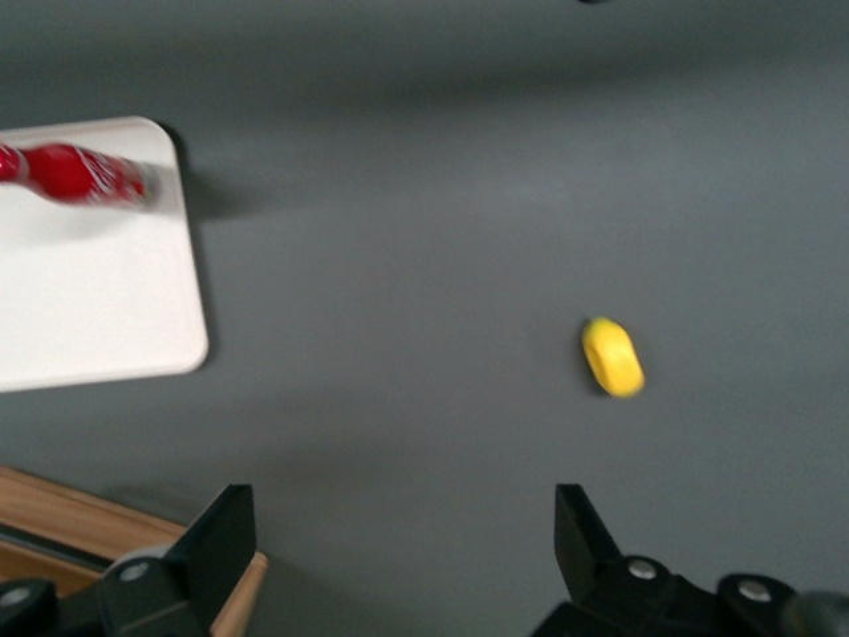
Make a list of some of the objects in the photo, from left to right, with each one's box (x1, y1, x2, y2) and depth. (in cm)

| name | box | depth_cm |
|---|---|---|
| red bottle | [0, 143, 154, 207] | 39.8 |
| white tray | [0, 118, 208, 391] | 53.8 |
| brown wooden box | [0, 467, 268, 637] | 52.4 |
| yellow toy | [582, 317, 645, 398] | 51.3 |

